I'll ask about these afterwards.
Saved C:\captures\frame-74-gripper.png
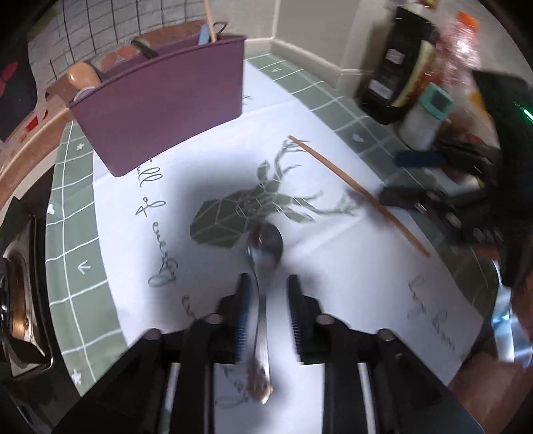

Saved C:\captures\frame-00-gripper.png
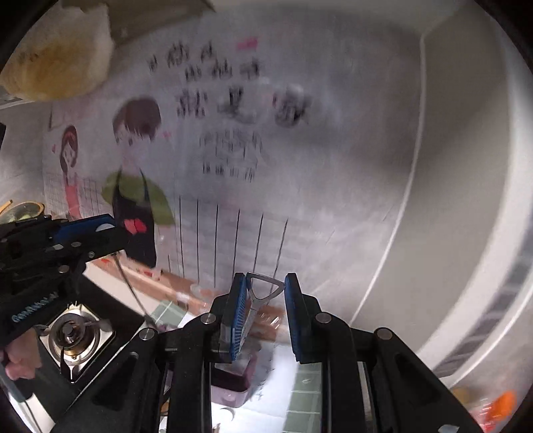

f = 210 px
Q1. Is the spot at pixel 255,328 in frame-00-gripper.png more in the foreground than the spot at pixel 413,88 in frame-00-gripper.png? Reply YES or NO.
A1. NO

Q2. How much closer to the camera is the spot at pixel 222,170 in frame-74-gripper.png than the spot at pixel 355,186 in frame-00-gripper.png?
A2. 3.5 in

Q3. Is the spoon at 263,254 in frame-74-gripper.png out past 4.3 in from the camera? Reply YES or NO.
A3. YES

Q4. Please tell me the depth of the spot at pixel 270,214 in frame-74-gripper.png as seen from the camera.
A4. 7.0 in

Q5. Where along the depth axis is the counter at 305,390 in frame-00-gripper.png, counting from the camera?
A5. 12.3 in

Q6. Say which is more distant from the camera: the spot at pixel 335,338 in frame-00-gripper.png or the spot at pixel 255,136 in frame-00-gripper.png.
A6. the spot at pixel 255,136 in frame-00-gripper.png

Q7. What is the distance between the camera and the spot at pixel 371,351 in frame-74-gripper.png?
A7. 2.4 in

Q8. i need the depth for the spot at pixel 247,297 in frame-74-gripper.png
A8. 3.8 in

